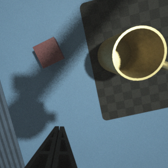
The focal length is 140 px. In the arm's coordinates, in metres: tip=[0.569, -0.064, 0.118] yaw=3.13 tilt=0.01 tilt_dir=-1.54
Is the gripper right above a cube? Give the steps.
Cube: at (48, 52)
Going straight down, the gripper lands at: (66, 88)
Offset right in the image ≈ -0.030 m
Offset up in the image ≈ 0.075 m
Image right, in the arm's axes = (cos(yaw), sin(yaw)) = (cos(3.13), sin(3.13)) = (-1.000, 0.012)
Image up, in the arm's axes = (-sin(yaw), cos(yaw)) = (-0.012, -1.000)
Move = offset right × image right + offset up × image up = -0.030 × (-1.000, 0.012) + 0.075 × (-0.012, -1.000) = (0.029, -0.075) m
Target = tip + move = (0.569, -0.064) + (0.029, -0.075) = (0.598, -0.139) m
Length of the move = √(0.029² + (-0.075)²) = 0.080 m
Lined up (within 0.02 m)? 0.080 ≥ 0.02, so no
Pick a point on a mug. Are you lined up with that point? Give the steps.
Mug: at (134, 53)
Going straight down, the gripper lands at: (66, 88)
Offset right in the image ≈ 0.132 m
Offset up in the image ≈ 0.074 m
Image right, in the arm's axes = (cos(yaw), sin(yaw)) = (cos(3.13), sin(3.13)) = (-1.000, 0.012)
Image up, in the arm's axes = (-sin(yaw), cos(yaw)) = (-0.012, -1.000)
Move = offset right × image right + offset up × image up = 0.132 × (-1.000, 0.012) + 0.074 × (-0.012, -1.000) = (-0.133, -0.072) m
Target = tip + move = (0.569, -0.064) + (-0.133, -0.072) = (0.436, -0.136) m
Length of the move = √((-0.133)² + (-0.072)²) = 0.151 m
Lined up (within 0.02 m)? 0.151 ≥ 0.02, so no
